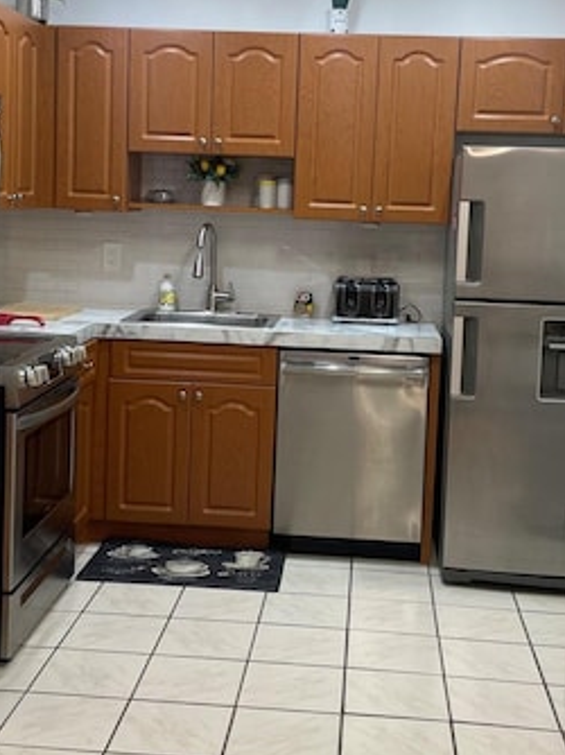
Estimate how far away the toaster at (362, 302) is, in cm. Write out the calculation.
Opposite edges: (333, 299), (400, 299)
Physical span ≈ 29.6 cm
Span in pixels = 400 - 333 = 67 px
Focal length ≈ 1080 px
Distance = focal length * physical span / span in pixels = 1080 * 29.6 / 67 = 477.1 cm
